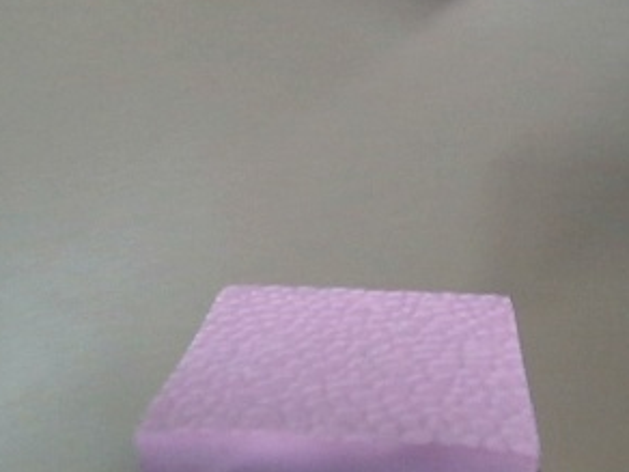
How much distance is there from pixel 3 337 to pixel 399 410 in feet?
0.898

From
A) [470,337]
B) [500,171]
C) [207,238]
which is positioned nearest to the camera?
[470,337]

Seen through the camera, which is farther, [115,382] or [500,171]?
[115,382]

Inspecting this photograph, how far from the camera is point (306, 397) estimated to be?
0.435 ft

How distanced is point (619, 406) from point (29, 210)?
0.827ft

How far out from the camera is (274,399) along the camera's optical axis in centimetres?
13.2

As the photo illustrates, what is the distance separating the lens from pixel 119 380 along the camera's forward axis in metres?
0.358

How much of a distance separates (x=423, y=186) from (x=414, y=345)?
7.21 inches

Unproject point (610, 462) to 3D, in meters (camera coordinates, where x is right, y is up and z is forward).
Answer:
(0.120, -0.092, 0.332)

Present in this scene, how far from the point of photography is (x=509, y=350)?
15.0 cm

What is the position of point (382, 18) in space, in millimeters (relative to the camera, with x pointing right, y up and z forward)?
(27, 85, 322)

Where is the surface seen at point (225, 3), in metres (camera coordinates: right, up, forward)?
(-0.035, 0.092, 0.331)

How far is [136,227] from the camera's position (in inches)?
13.72

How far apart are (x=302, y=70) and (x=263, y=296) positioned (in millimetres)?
172

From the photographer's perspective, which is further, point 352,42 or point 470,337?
point 352,42

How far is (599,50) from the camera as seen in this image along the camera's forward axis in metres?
0.311

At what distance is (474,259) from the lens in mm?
329

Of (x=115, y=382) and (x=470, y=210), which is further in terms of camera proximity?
(x=115, y=382)

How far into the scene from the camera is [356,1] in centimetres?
32.3

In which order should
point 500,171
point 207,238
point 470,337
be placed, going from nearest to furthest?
point 470,337 → point 500,171 → point 207,238

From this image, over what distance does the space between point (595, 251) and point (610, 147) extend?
4.1cm

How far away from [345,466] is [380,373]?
22 millimetres

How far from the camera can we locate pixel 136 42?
0.338m
